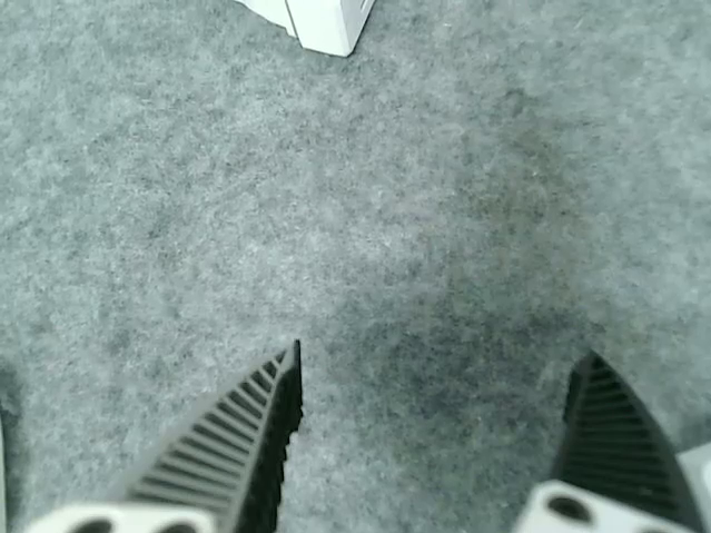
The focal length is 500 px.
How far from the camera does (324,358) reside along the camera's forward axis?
0.464ft

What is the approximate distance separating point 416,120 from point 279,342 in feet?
0.240

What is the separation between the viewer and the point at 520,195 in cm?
13.7

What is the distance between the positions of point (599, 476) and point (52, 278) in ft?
0.482

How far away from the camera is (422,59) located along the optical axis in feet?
0.459

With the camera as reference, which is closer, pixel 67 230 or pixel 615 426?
pixel 615 426

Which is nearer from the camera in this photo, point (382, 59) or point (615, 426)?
point (615, 426)

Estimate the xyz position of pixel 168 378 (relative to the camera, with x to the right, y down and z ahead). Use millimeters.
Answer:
(-54, 33, 146)

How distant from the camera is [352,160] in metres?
0.144

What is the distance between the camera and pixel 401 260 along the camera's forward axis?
14.0cm

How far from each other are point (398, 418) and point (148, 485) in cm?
7.4

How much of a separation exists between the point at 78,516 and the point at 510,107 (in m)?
0.131

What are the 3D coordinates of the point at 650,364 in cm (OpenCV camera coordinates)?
(7.8, 2.6, 13.6)

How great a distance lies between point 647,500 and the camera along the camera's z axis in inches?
3.02

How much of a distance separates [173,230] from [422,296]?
0.245 feet

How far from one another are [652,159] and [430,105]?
0.199 feet

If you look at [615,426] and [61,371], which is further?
[61,371]

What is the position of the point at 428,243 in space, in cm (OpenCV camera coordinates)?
(2.0, -0.6, 13.9)

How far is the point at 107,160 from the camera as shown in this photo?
5.88 inches

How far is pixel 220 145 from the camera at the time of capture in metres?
0.147

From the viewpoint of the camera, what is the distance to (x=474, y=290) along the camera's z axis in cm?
13.8
